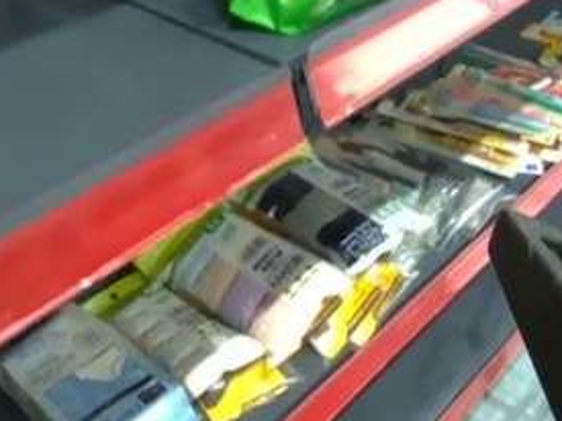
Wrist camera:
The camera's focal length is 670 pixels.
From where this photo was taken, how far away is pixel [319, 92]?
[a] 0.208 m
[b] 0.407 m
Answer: [b]
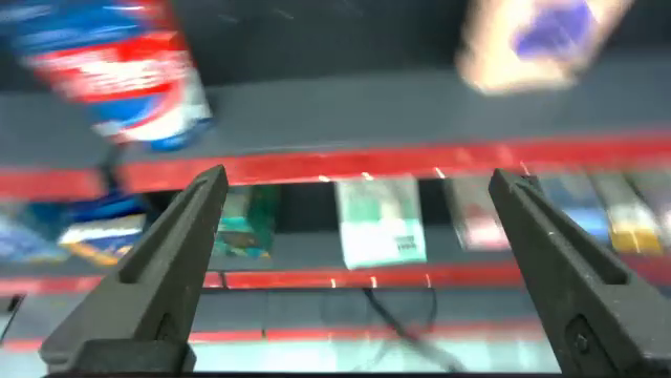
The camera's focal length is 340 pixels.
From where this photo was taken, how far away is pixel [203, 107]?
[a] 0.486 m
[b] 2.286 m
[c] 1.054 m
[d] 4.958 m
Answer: [a]
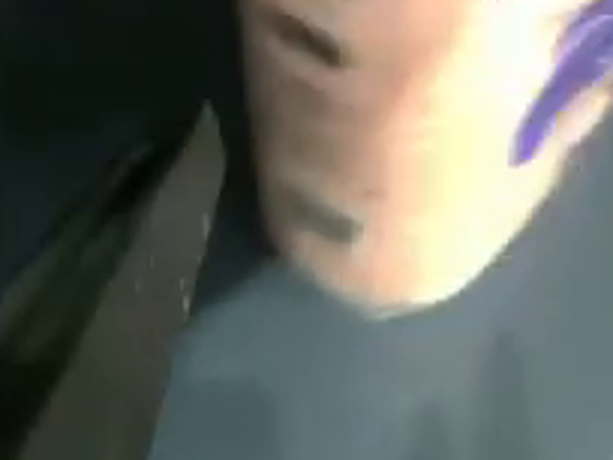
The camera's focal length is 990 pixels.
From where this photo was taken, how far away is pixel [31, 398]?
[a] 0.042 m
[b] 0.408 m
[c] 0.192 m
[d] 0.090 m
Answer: [d]
